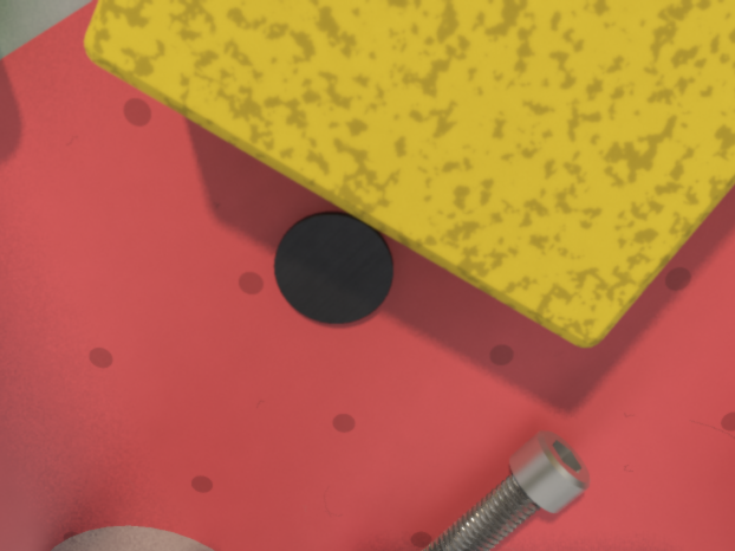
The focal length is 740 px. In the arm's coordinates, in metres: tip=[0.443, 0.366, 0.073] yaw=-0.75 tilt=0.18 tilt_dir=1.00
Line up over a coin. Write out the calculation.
Coin: pixel (333, 267)
Where the gripper would land: (386, 309)
Gap right in the picture: about -0.010 m
Gap up in the picture: about 0.010 m
Picture right, in the arm's axes = (cos(yaw), sin(yaw)) = (cos(-0.75), sin(-0.75)) = (0.732, -0.682)
Picture up, in the arm's axes = (-sin(yaw), cos(yaw)) = (0.682, 0.732)
Move = gap right * picture right + gap up * picture up = -0.010 * (0.732, -0.682) + 0.010 * (0.682, 0.732) = (0.000, 0.014) m
Target = tip + move = (0.443, 0.366) + (0.000, 0.014) = (0.443, 0.380) m
Length of the move = sqrt(0.000^2 + 0.014^2) = 0.014 m
Lined up before the move (within 0.02 m)? 0.014 < 0.02, so yes
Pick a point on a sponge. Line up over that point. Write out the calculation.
Sponge: pixel (490, 121)
Where the gripper would land: (386, 309)
Gap right in the picture: about 0.015 m
Gap up in the picture: about 0.045 m
Picture right, in the arm's axes = (cos(yaw), sin(yaw)) = (cos(-0.75), sin(-0.75)) = (0.732, -0.682)
Picture up, in the arm's axes = (-sin(yaw), cos(yaw)) = (0.682, 0.732)
Move = gap right * picture right + gap up * picture up = 0.015 * (0.732, -0.682) + 0.045 * (0.682, 0.732) = (0.042, 0.023) m
Target = tip + move = (0.443, 0.366) + (0.042, 0.023) = (0.485, 0.389) m
Length of the move = sqrt(0.042^2 + 0.023^2) = 0.048 m
Lined up before the move (within 0.02 m)? 0.048 >= 0.02, so no
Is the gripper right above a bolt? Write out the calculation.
Bolt: pixel (501, 511)
Where the gripper would land: (386, 309)
Gap right in the picture: about 0.027 m
Gap up in the picture: about -0.042 m
Picture right, in the arm's axes = (cos(yaw), sin(yaw)) = (cos(-0.75), sin(-0.75)) = (0.732, -0.682)
Picture up, in the arm's axes = (-sin(yaw), cos(yaw)) = (0.682, 0.732)
Move = gap right * picture right + gap up * picture up = 0.027 * (0.732, -0.682) + (-0.042) * (0.682, 0.732) = (-0.009, -0.049) m
Target = tip + move = (0.443, 0.366) + (-0.009, -0.049) = (0.434, 0.317) m
Length of the move = sqrt((-0.009)^2 + (-0.049)^2) = 0.050 m
Lined up (within 0.02 m)? 0.050 >= 0.02, so no
